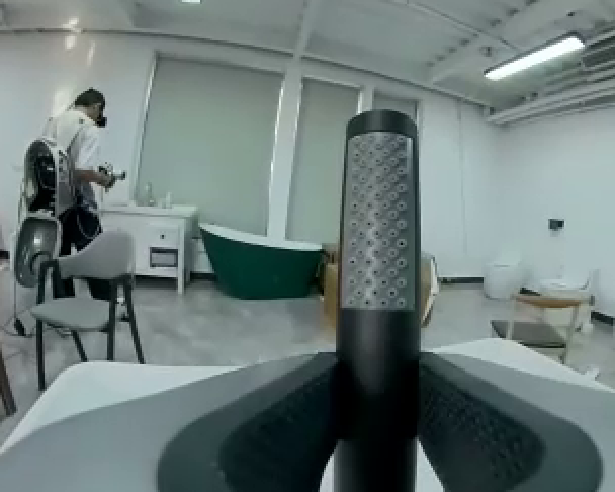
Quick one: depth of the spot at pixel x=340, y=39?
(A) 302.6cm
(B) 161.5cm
A

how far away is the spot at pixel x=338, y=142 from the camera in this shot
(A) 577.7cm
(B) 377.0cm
B

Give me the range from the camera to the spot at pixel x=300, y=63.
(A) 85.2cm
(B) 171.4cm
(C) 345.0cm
C

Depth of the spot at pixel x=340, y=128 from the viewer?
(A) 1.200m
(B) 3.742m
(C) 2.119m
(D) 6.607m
B

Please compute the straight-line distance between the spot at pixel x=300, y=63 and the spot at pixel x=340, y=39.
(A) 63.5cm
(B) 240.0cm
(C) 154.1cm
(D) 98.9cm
A

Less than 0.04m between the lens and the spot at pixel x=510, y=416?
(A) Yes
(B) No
B

